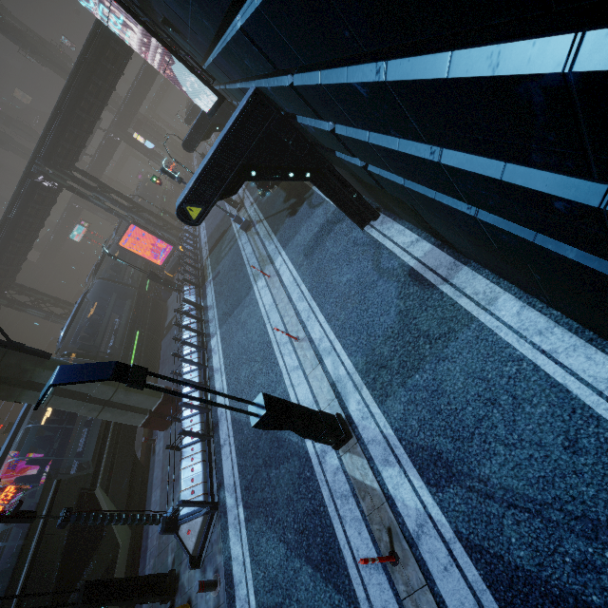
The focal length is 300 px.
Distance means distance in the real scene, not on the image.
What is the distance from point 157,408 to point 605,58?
49.9 ft

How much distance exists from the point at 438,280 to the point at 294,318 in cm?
505

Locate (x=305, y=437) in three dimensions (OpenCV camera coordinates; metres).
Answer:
(0.03, 2.80, 6.38)

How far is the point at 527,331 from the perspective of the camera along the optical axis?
5320 millimetres

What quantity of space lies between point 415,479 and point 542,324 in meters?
3.55

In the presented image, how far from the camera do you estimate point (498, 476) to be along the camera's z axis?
4762 millimetres

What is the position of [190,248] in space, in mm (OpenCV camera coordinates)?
(-9120, -4465, 24422)

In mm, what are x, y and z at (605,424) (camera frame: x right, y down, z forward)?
(4139, 1649, 4172)

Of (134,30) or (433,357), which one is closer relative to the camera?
(433,357)

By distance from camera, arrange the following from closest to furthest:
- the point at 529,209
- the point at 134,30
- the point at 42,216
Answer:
the point at 529,209
the point at 134,30
the point at 42,216

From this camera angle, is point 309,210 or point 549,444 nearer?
point 549,444

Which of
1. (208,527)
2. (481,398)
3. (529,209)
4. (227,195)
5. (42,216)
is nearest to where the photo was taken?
(529,209)

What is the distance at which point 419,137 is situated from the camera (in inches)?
112

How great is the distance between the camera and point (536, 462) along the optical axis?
178 inches

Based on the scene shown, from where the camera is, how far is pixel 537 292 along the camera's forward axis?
16.5 feet

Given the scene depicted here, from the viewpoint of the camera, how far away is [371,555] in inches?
221

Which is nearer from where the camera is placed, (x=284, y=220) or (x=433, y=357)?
(x=433, y=357)

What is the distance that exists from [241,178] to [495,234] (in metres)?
6.42

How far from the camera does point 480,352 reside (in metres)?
5.73

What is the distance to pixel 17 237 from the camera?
25.8m

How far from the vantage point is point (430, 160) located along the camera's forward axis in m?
3.09

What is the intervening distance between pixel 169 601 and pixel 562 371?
1194 centimetres

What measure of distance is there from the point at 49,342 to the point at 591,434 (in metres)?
51.3
